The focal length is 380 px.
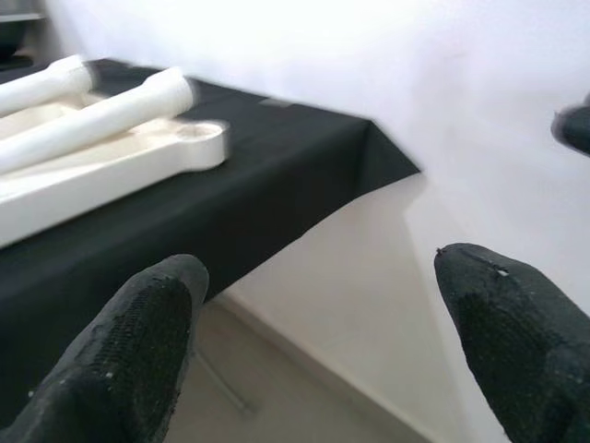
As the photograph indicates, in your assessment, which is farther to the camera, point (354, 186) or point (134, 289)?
point (354, 186)

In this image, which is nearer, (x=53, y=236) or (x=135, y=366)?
(x=135, y=366)

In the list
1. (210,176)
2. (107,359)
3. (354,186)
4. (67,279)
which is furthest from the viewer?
(354,186)

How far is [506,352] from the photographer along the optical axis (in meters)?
0.070

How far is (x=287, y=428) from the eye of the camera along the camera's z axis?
87.2 cm

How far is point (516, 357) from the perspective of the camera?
6.8 centimetres

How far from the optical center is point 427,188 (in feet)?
1.920

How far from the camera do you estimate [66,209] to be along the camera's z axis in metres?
0.318

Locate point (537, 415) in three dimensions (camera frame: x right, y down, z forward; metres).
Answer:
(0.040, 0.033, 0.063)

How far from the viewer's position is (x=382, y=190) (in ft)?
2.108

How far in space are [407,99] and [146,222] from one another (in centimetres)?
40.8

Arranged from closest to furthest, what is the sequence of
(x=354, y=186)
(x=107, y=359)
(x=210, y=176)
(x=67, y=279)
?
(x=107, y=359) → (x=67, y=279) → (x=210, y=176) → (x=354, y=186)

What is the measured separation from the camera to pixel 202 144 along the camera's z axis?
398 mm

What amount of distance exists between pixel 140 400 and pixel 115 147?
375mm

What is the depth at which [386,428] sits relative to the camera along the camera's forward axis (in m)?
0.880

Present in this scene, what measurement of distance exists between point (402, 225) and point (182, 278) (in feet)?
1.955

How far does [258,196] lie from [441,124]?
0.299m

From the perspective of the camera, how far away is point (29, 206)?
0.994 feet

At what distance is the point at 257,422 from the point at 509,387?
3.072 ft

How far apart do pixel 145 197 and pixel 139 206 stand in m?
0.016

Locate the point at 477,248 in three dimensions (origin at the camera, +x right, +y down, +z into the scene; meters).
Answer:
(0.043, 0.007, 0.089)

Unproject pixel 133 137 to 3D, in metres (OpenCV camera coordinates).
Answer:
(-0.180, -0.091, 0.404)

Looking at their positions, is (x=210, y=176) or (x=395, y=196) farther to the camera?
(x=395, y=196)
